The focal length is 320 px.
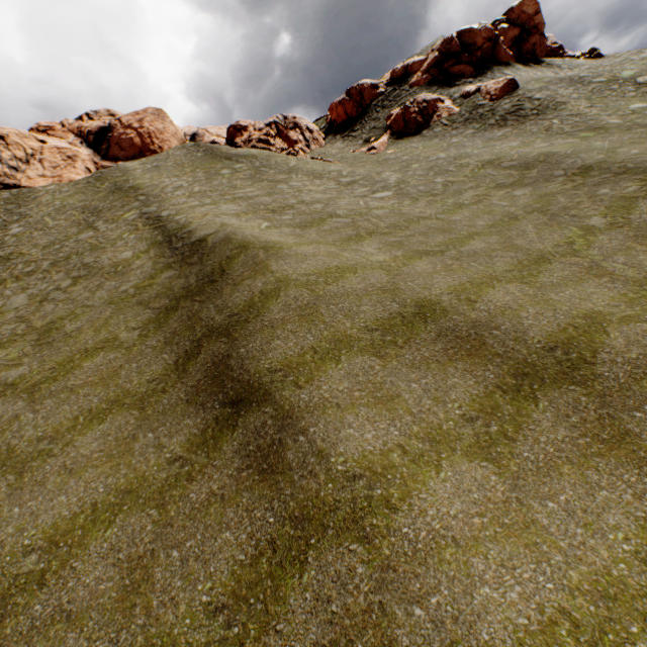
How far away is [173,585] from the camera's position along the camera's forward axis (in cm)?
565

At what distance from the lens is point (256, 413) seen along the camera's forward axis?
24.8ft

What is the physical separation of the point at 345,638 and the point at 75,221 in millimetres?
26576

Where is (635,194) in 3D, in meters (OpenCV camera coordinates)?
(13.73, -5.67, 14.24)

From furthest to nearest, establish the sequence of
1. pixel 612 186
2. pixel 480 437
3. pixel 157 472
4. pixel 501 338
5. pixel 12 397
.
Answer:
pixel 612 186 > pixel 12 397 > pixel 501 338 > pixel 157 472 > pixel 480 437

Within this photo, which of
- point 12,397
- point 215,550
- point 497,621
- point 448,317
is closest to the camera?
point 497,621

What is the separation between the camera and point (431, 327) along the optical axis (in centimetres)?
952

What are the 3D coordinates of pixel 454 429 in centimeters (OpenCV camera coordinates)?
(288, 233, 712)

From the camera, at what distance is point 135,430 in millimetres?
8531

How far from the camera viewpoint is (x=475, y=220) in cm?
1586

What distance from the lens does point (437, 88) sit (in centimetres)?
3675

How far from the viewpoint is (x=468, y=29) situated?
36938mm

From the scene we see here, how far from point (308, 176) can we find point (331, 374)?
22.1 m

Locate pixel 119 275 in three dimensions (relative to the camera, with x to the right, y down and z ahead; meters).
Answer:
(-9.73, -2.29, 15.45)

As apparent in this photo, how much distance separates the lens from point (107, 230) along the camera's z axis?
64.7 feet

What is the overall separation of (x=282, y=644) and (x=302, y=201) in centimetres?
1992

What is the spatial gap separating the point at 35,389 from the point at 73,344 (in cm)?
208

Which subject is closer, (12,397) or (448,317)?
(448,317)

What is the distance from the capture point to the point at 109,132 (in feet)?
121

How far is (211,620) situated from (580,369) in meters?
9.05

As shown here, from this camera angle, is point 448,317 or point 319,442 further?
point 448,317

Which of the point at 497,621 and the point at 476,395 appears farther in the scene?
the point at 476,395

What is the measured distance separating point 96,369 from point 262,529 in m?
8.32
